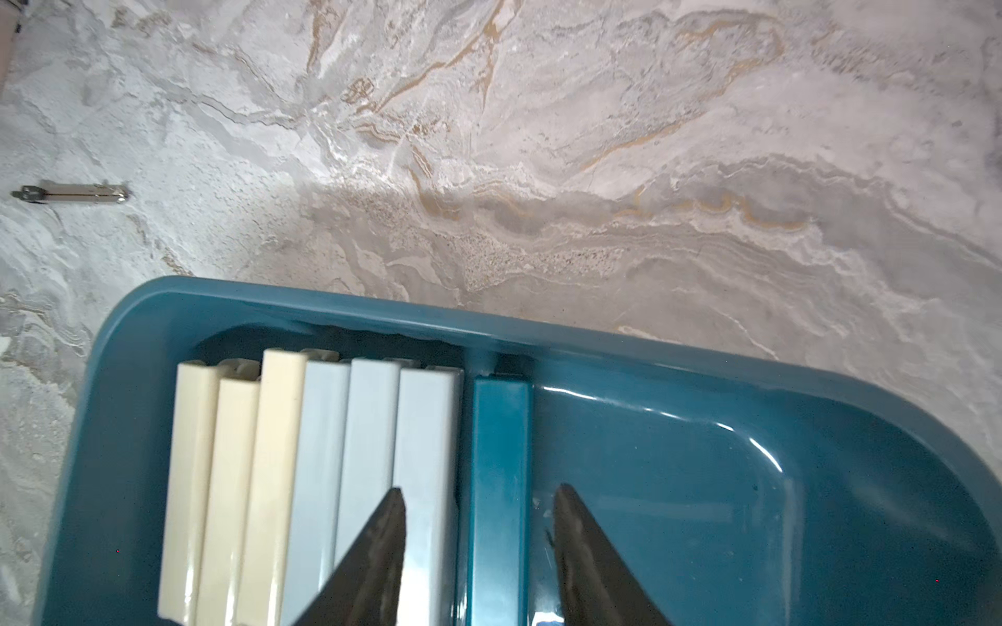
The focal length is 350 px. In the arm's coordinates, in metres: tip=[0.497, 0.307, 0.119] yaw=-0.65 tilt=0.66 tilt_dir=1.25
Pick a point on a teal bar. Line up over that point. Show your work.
Teal bar: pixel (499, 460)
Going straight down, the gripper lands at: (518, 454)
Gap right in the picture ~ -0.009 m
Gap up in the picture ~ -0.003 m
Picture right, in the arm's axes = (cos(yaw), sin(yaw)) = (cos(-0.65), sin(-0.65)) = (0.796, -0.605)
Picture up, in the arm's axes = (-sin(yaw), cos(yaw)) = (0.605, 0.796)
Move = gap right * picture right + gap up * picture up = -0.009 * (0.796, -0.605) + (-0.003) * (0.605, 0.796) = (-0.009, 0.003) m
New position = tip + move = (0.497, 0.307) + (-0.009, 0.003) = (0.488, 0.310) m
Length of the move = sqrt((-0.009)**2 + 0.003**2) = 0.009 m
Lined up to begin with (within 0.02 m)? 0.009 < 0.02, so yes
